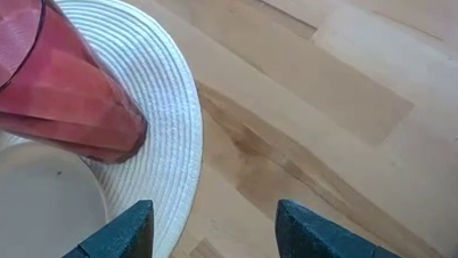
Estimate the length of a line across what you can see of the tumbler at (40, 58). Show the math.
Actual span ≈ 7.9 cm
Opposite edges: (17, 134), (57, 6)
Span in pixels = √((57 − 17)² + (134 − 6)²) = 134 px
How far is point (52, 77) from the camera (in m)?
0.203
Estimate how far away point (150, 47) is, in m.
0.357
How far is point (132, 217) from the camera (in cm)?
9.1
